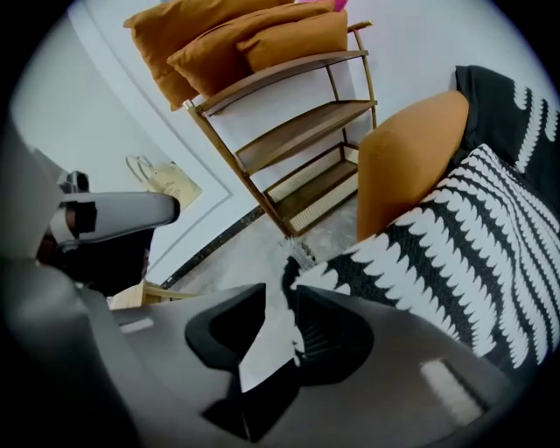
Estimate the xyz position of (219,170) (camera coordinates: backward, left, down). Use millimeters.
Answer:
(-625, 327, -269)

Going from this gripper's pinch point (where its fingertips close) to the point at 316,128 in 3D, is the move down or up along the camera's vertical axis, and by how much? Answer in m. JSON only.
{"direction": "up", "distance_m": 0.357}

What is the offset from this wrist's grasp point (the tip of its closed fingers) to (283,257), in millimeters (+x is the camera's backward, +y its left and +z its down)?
(-582, -19, 140)

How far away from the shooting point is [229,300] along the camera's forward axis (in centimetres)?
6.9

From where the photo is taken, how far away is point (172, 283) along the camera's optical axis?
0.960 meters

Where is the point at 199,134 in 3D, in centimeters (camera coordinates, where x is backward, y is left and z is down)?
(-47.4, 37.4, -39.5)

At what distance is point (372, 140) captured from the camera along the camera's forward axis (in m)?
0.123

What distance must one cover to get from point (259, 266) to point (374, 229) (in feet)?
2.082

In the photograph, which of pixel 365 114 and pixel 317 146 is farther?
pixel 317 146

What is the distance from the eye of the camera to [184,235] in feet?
2.537

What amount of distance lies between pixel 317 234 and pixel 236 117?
69.4cm

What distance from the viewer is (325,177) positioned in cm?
81.4

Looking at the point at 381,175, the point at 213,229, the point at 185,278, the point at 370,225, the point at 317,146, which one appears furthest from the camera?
the point at 185,278

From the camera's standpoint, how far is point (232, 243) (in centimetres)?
91.7

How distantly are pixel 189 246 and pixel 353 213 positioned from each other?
1087mm

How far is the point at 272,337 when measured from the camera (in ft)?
1.578

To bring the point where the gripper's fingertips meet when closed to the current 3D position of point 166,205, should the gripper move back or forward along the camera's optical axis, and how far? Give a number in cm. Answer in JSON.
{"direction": "back", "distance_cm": 2.4}

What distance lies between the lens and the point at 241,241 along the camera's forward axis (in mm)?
890

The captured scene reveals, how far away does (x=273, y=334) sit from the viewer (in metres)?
0.488

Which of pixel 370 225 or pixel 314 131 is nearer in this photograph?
pixel 370 225

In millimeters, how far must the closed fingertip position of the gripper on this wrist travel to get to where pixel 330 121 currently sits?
508

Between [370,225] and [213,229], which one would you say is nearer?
[370,225]

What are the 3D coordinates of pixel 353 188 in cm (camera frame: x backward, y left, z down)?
(-63.7, -38.2, -17.5)

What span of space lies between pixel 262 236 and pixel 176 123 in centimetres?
75.3

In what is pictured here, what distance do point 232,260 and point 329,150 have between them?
3.157 feet

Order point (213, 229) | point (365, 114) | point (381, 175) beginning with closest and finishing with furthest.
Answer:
point (381, 175) → point (365, 114) → point (213, 229)

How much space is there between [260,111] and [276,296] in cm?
89.2
